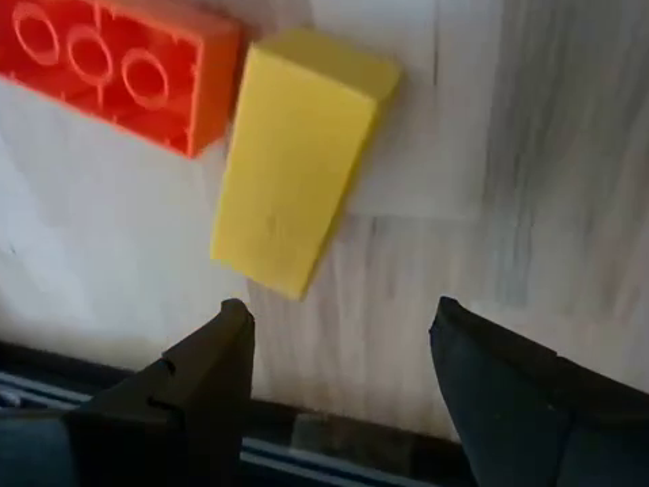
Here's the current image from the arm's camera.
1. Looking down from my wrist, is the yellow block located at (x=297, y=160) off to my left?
Yes
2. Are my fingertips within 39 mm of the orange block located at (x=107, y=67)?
No
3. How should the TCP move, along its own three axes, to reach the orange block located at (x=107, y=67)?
60 mm to the left, 60 mm up, 24 mm forward
